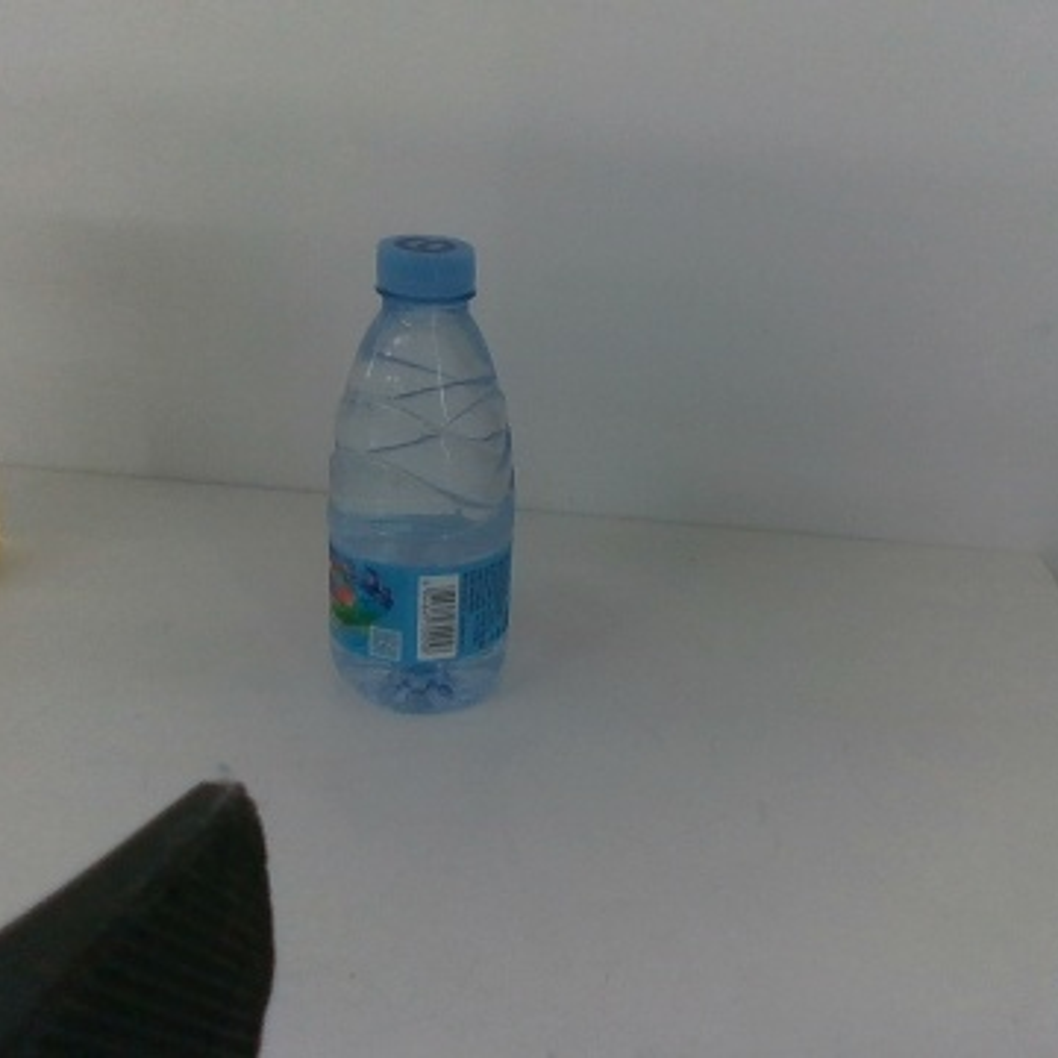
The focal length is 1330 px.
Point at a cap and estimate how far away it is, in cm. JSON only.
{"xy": [424, 263], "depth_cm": 42.3}
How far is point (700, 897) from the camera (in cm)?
40.7
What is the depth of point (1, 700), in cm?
46.1
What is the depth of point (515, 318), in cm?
62.1
